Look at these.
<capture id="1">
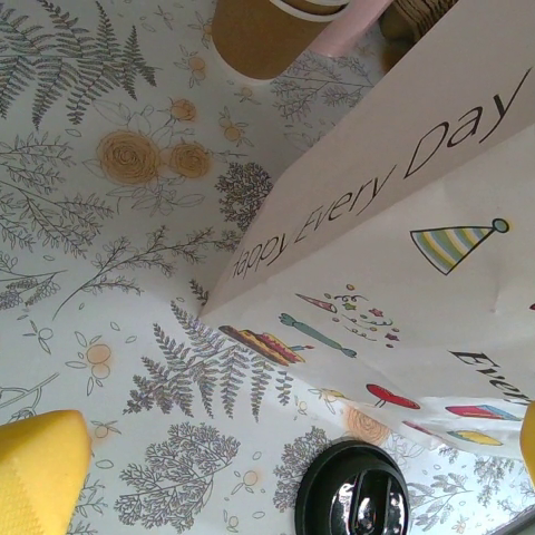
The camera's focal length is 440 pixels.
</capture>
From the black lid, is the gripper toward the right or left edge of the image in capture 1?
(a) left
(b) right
(a)
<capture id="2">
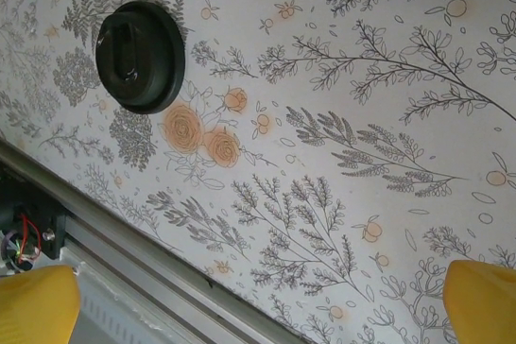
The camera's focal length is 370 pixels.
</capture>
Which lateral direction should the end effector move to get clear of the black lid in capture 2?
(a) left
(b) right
(b)
